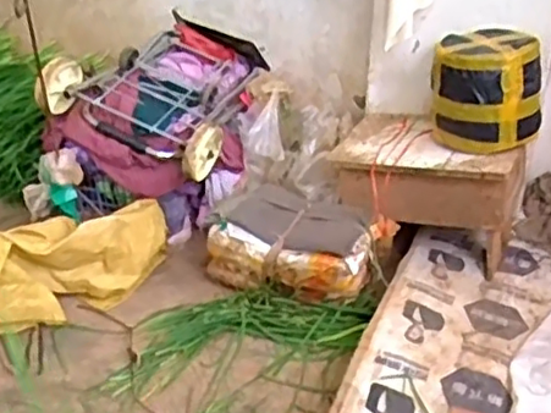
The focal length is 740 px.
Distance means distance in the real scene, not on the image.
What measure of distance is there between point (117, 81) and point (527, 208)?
3.754 ft

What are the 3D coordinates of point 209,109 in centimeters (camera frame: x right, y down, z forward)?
(-17.1, -25.2, 193.4)

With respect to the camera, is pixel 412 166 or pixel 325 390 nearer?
pixel 325 390

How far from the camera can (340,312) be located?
1.650m

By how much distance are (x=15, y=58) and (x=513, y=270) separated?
5.808 feet

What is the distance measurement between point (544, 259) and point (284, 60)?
974mm

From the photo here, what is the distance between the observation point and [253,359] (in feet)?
5.138

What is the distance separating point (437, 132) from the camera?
1.777 meters

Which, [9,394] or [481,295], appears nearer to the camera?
[9,394]

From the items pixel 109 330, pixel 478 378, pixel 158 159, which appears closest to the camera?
pixel 478 378

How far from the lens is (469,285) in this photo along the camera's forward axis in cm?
173.5

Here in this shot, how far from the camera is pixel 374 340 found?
146.7 cm

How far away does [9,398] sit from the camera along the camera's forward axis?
1.436 meters

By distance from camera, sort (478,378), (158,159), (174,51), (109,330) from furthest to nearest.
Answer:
(174,51) → (158,159) → (109,330) → (478,378)

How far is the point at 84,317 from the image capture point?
1.680 metres

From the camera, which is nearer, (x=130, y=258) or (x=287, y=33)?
(x=130, y=258)

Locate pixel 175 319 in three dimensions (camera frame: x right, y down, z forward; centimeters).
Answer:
(-22.4, 25.3, 167.2)

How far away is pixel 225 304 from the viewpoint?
5.597ft

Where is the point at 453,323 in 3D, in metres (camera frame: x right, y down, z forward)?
(0.375, 0.245, 1.554)

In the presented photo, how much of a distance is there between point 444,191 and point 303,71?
750mm

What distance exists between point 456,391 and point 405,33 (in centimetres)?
88.0

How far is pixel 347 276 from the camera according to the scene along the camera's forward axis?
1582mm

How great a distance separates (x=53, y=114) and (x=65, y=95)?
6.0 cm
